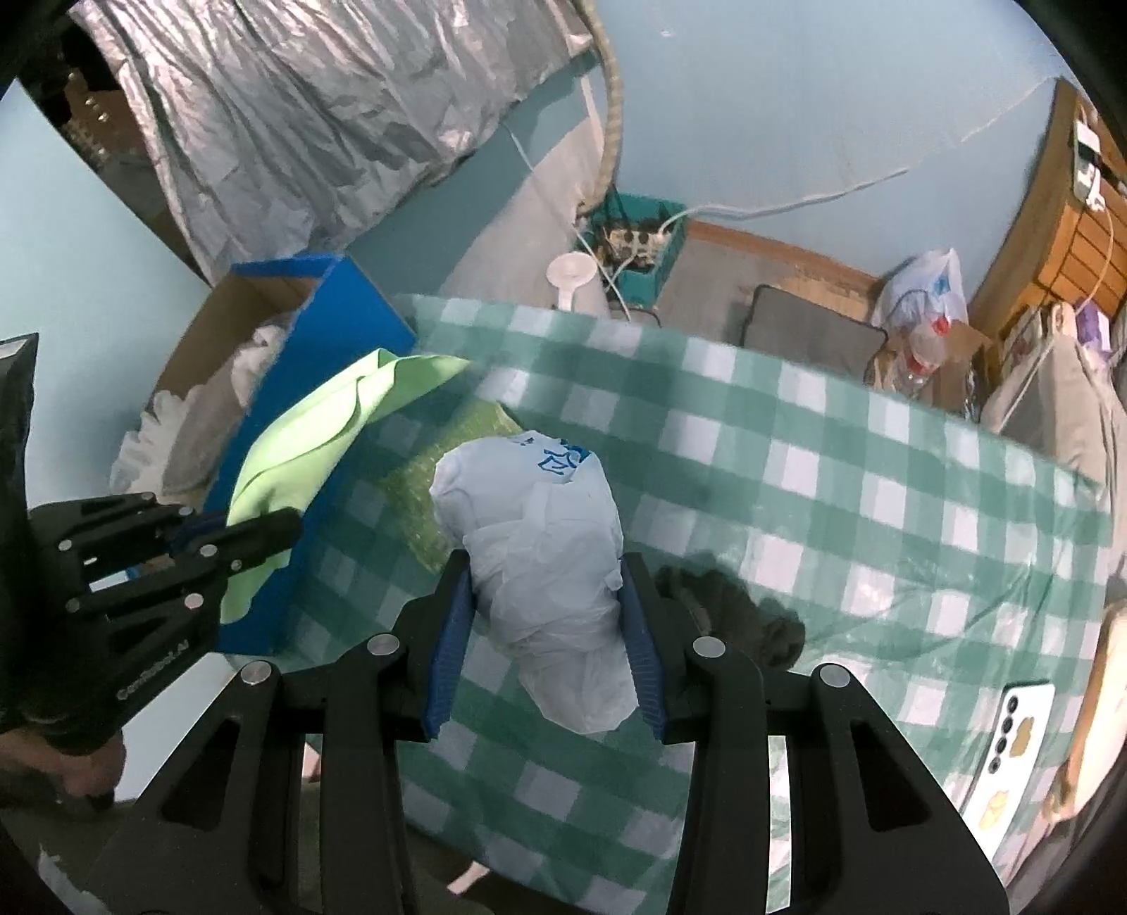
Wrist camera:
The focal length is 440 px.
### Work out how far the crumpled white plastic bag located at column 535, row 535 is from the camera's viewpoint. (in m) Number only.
0.102

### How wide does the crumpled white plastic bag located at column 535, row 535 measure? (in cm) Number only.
3.9

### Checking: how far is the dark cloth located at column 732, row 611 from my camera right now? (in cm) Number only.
18.9

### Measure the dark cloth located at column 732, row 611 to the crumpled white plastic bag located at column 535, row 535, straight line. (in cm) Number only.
14.0

